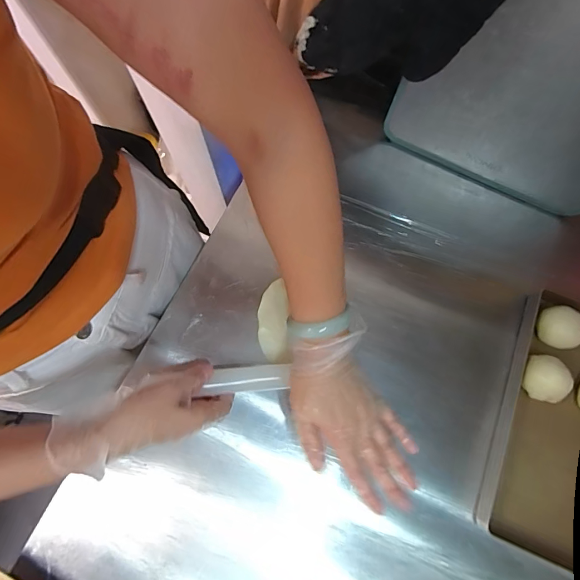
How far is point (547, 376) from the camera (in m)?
0.410
